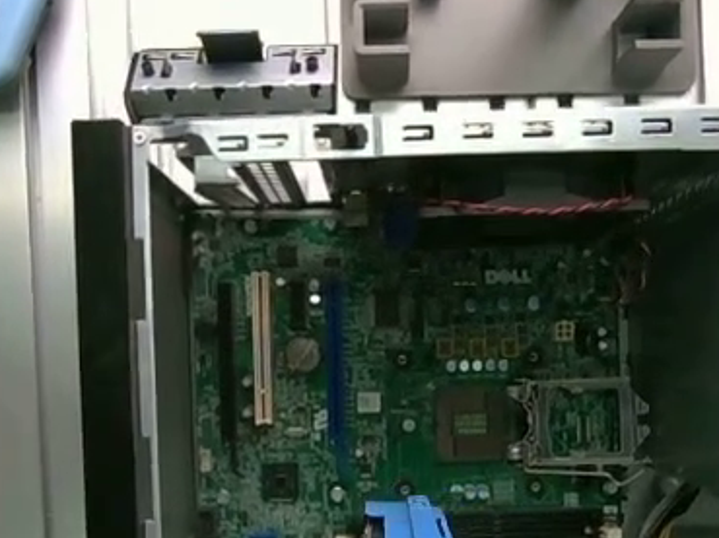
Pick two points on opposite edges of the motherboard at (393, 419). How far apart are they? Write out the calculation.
Physical size ~ 24.5 cm
Endpoints: (197, 424), (636, 415)
Apparent size = sqrt((636 - 197)**2 + (424 - 415)**2) = 439 px
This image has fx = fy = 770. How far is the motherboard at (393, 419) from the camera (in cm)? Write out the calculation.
Depth = focal length * physical size / apparent size = 770 * 24.5 / 439 = 43.0 cm
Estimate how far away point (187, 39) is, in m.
0.455
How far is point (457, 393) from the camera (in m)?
0.438
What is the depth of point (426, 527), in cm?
20.9
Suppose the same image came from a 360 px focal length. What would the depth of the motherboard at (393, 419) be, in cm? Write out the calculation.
Depth = focal length * physical size / apparent size = 360 * 24.5 / 439 = 20.1 cm
